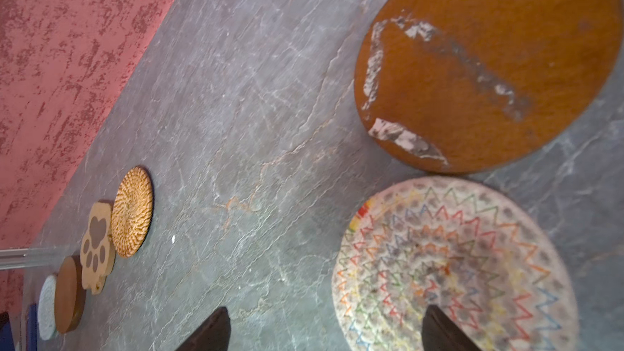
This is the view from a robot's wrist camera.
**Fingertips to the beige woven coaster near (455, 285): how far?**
69 mm.

